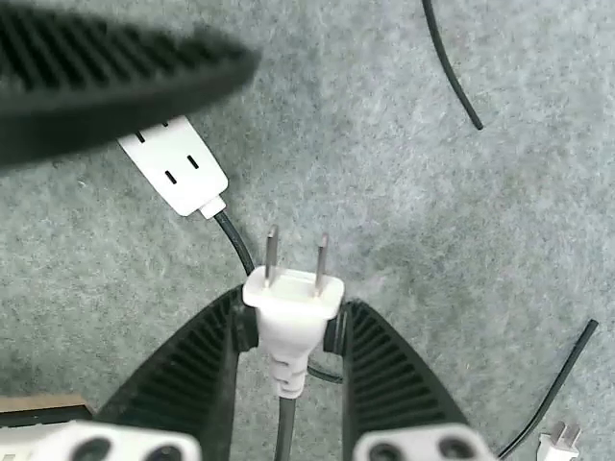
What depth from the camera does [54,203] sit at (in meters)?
0.20

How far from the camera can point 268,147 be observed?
21.9 cm

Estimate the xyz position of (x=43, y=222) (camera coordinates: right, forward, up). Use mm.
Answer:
(-129, 205, 4)

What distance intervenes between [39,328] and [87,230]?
0.06 m

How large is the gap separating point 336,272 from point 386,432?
16.2cm

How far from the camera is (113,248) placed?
0.21 meters

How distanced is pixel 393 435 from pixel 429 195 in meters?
0.18

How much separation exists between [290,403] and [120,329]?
128 millimetres

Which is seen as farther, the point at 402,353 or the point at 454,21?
the point at 454,21

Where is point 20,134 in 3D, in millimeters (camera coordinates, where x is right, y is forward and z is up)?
(-46, 68, 15)

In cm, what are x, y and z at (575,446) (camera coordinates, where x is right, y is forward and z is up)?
(17.8, 29.7, -14.8)

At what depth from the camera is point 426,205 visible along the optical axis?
0.795ft

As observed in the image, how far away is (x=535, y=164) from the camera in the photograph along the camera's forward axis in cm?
25.2

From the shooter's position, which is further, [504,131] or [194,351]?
[504,131]

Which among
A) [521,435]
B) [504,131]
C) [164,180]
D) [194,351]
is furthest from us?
[521,435]

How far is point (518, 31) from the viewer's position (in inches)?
9.26

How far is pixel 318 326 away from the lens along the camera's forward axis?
10.8cm

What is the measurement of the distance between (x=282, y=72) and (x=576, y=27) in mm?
168

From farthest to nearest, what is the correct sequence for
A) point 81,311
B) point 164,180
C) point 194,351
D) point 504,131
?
point 504,131, point 81,311, point 164,180, point 194,351

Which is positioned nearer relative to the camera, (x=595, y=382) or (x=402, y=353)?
(x=402, y=353)

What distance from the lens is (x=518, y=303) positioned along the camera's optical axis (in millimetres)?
268

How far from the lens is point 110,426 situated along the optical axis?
74 mm

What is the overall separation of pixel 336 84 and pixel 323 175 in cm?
4.6
